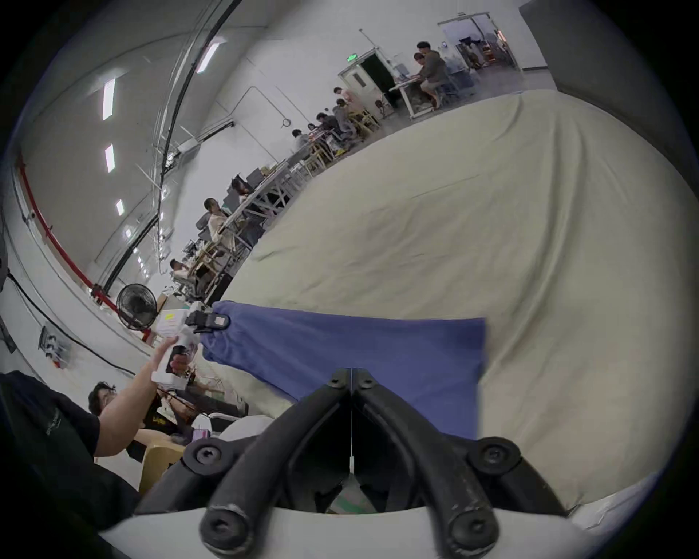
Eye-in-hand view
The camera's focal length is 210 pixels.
* **farther object (point (x=359, y=274) | point (x=283, y=107)):** point (x=283, y=107)
* **farther object (point (x=248, y=348) | point (x=486, y=135)):** point (x=486, y=135)
* **farther object (point (x=457, y=170) | point (x=423, y=162)):** point (x=423, y=162)
* **measured distance point (x=457, y=170) to point (x=343, y=245) (cm):** 36.0
* **distance from point (x=423, y=162) to point (x=359, y=274) (cm):** 44.8
* **depth reading for point (x=343, y=245) (cm):** 53.8
